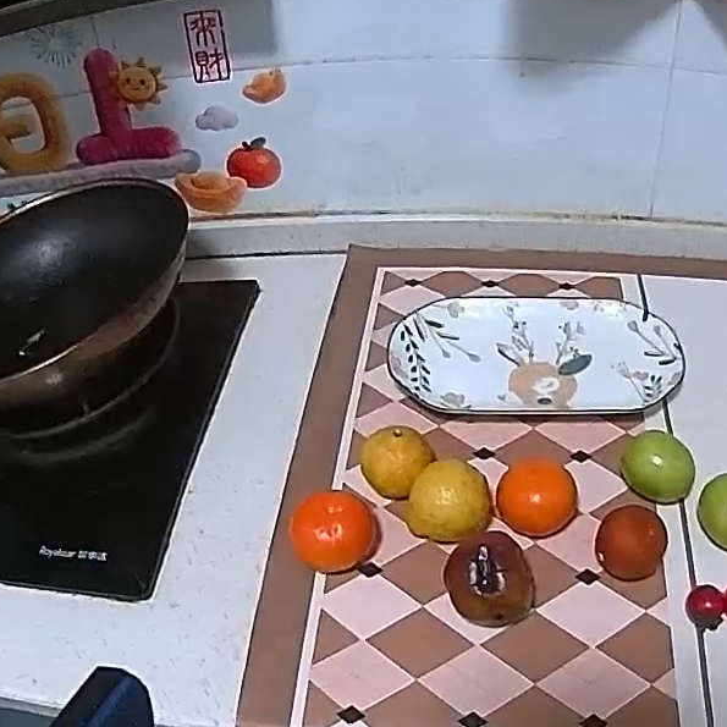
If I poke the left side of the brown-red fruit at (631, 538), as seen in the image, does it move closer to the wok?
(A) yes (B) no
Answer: B
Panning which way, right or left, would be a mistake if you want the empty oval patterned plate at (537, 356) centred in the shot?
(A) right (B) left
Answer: B
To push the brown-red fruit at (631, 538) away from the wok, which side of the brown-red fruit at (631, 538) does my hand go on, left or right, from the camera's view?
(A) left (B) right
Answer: A
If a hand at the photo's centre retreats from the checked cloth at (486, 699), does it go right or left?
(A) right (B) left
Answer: B
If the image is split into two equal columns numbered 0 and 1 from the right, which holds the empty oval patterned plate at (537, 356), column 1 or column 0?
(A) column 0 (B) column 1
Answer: A
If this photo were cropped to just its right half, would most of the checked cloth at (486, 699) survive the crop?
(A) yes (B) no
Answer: A
